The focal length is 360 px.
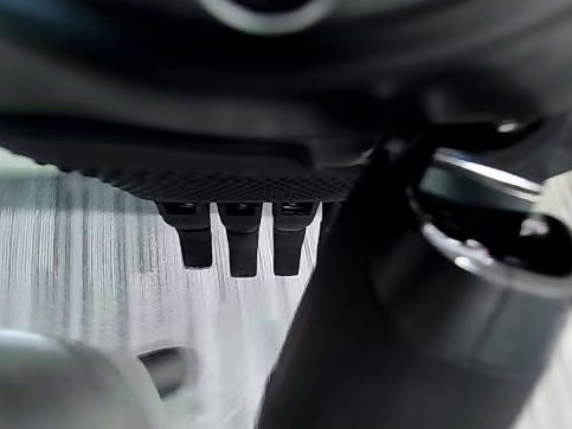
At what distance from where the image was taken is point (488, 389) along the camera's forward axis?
0.060m

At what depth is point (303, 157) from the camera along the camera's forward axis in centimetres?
6.8

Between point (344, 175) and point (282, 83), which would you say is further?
point (344, 175)

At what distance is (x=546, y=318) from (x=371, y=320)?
2.7 centimetres

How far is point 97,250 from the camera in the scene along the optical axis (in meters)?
0.599

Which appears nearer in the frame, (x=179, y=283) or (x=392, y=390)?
(x=392, y=390)

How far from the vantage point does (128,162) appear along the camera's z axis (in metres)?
0.070

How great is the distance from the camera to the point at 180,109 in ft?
0.184

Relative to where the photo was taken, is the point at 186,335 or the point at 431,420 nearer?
the point at 431,420

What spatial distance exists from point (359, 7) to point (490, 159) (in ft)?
0.105

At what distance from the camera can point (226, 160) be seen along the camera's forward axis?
6.9cm

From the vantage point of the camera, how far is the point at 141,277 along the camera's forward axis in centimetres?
58.9

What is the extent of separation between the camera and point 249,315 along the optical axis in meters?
0.595

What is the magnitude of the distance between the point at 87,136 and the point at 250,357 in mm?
560

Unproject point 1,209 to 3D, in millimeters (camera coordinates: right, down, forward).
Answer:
(-492, -9, 606)

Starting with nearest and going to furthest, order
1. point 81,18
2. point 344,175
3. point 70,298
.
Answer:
point 81,18 → point 344,175 → point 70,298

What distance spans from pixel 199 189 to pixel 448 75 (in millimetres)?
56

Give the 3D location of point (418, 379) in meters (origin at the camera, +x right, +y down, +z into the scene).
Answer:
(0.023, 0.029, 0.062)

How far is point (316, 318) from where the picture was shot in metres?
0.079

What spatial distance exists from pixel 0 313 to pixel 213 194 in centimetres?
64.1

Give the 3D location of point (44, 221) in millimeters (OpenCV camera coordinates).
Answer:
(-420, 12, 610)

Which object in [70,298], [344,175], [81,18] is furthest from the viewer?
[70,298]
